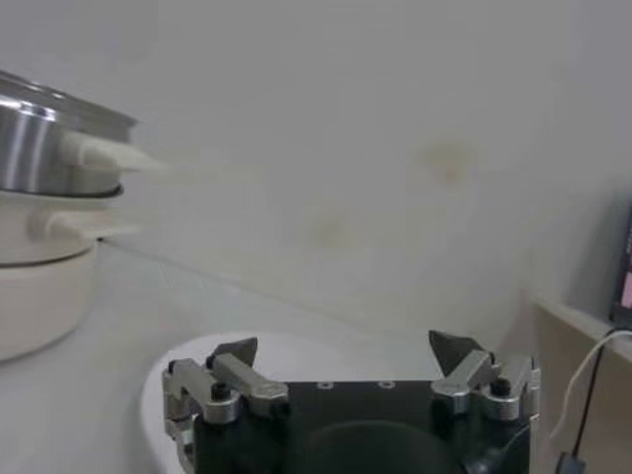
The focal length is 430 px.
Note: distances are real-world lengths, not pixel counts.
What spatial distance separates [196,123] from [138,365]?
1.356 ft

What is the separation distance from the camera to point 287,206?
71.2 centimetres

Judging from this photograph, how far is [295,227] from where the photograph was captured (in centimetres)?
71.8

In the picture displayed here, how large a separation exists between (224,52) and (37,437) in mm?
577

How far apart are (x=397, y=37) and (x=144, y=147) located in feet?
1.445

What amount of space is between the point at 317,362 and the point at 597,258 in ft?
1.860

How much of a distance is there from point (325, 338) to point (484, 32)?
0.544 m

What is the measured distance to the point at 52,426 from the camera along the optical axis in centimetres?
30.6

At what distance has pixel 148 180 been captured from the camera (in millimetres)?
700

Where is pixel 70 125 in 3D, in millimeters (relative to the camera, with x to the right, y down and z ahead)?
(-185, -84, 323)

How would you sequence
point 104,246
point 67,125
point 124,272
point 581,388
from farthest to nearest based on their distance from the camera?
point 104,246 → point 124,272 → point 581,388 → point 67,125

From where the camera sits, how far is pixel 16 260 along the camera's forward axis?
32.2 centimetres

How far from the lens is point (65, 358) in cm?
38.8

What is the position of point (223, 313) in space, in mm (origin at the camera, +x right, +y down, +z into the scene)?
(-131, 108, 601)

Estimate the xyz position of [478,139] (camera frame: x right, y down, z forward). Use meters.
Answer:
(0.270, -0.162, 0.702)

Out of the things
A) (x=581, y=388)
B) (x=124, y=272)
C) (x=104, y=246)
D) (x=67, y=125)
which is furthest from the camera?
(x=104, y=246)

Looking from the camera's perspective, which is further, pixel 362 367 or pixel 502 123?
pixel 502 123

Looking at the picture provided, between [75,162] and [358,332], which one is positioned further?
[358,332]

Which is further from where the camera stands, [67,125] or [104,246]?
[104,246]

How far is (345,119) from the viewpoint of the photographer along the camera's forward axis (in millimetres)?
691

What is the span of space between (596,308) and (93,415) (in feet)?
2.656

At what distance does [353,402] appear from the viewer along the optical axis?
15.1cm

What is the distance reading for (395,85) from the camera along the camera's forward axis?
684mm
